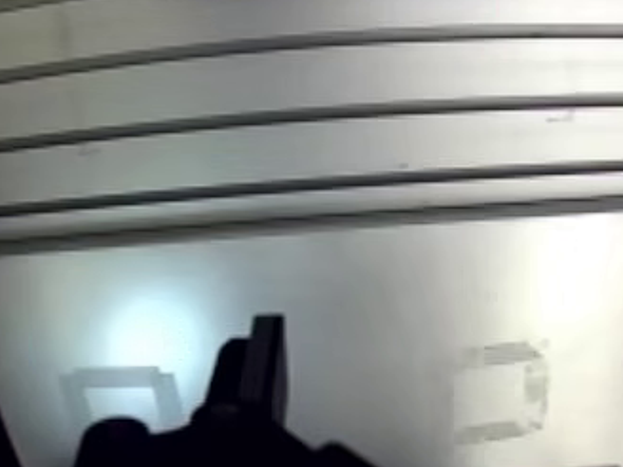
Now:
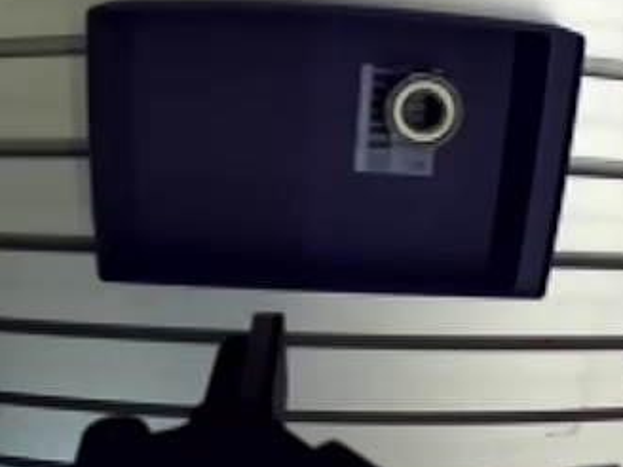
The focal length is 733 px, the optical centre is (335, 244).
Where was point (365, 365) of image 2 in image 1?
[388, 58]
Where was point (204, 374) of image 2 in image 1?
[258, 81]
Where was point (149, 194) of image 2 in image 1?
out of view
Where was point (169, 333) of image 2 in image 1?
[228, 49]
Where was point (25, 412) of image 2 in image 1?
[106, 146]
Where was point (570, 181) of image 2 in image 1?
out of view
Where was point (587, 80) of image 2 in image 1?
out of view
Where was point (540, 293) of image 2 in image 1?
out of view
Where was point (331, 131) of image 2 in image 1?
out of view
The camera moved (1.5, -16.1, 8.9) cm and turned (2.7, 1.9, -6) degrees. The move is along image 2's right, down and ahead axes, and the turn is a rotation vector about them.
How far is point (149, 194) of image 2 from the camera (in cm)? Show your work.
In image 1: out of view, so can't triangulate
Depth ~ 33.6 cm
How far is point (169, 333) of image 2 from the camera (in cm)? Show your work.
In image 1: (228, 49)
Lens distortion: too large to triangulate
Depth ~ 37.9 cm
